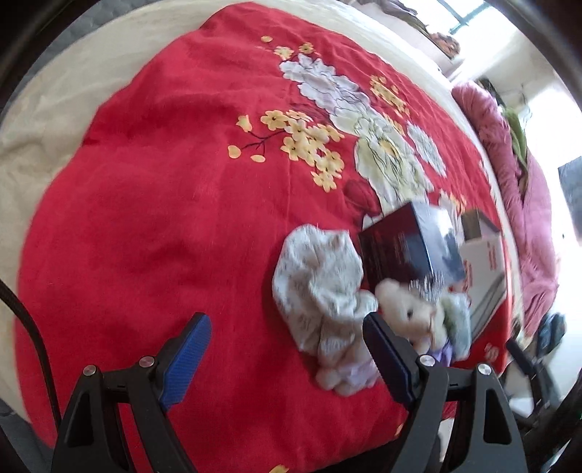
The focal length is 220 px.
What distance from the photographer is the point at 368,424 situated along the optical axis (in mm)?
158

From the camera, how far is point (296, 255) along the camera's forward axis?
0.466ft

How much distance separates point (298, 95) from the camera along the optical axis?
0.226m

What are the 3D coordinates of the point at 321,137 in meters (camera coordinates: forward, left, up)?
(0.207, -0.033, 0.121)

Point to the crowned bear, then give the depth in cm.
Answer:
(407, 309), 13.3 cm

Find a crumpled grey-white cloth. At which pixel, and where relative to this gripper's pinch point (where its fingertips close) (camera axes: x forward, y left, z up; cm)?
(320, 283), offset (0.0, -1.9, 1.7)

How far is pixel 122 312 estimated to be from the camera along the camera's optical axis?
0.108 m

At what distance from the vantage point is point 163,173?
132mm

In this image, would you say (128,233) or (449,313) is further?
(449,313)

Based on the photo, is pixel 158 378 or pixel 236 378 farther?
pixel 236 378

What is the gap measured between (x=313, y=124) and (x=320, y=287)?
0.174 metres

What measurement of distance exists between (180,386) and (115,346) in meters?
0.071

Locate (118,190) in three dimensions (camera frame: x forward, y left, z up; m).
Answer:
(0.115, 0.117, 0.044)

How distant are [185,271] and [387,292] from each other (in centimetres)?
13.6

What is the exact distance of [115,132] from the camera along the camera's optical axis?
0.417 feet

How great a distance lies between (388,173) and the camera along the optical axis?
235 millimetres

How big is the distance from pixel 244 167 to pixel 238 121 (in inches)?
1.84

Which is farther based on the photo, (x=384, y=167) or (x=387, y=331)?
(x=384, y=167)

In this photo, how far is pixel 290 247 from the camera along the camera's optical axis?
14.3 centimetres
